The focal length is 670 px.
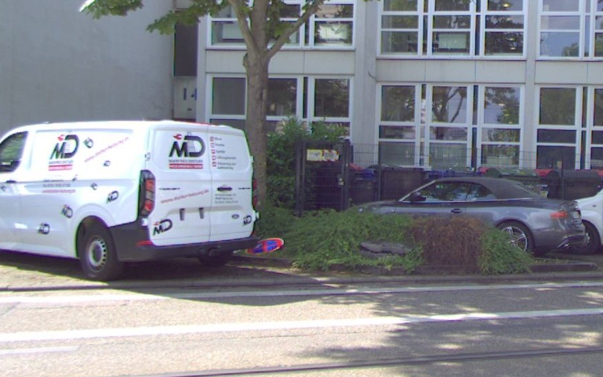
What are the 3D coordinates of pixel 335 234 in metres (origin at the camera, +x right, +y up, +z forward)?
(0.52, -0.65, 10.07)

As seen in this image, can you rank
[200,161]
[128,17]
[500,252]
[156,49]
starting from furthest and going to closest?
[156,49]
[128,17]
[500,252]
[200,161]

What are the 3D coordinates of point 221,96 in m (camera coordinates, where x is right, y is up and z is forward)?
(-2.75, 3.21, 25.21)

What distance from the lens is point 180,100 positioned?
24794 mm

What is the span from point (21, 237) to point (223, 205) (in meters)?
2.79

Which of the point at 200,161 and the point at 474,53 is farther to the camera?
the point at 474,53

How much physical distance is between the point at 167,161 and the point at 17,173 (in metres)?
2.46

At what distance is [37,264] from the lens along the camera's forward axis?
9.78 meters

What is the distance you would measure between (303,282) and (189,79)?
56.6 ft

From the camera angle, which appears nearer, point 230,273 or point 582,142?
point 230,273

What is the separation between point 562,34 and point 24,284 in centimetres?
2265

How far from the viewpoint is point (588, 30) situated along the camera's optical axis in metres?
21.0

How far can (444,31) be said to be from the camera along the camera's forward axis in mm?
22927

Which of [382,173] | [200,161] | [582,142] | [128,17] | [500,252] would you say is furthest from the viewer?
[128,17]

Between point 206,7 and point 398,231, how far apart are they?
6258mm

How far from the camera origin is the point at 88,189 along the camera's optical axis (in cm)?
883

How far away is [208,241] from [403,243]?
2.61 metres

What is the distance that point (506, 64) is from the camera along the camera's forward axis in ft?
71.8

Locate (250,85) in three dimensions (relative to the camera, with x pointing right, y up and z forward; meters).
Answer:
(-0.82, 1.70, 11.93)

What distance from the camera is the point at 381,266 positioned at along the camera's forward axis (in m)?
9.28

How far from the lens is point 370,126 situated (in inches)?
924

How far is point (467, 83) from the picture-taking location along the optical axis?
22.4 m

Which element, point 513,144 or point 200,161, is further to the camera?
point 513,144
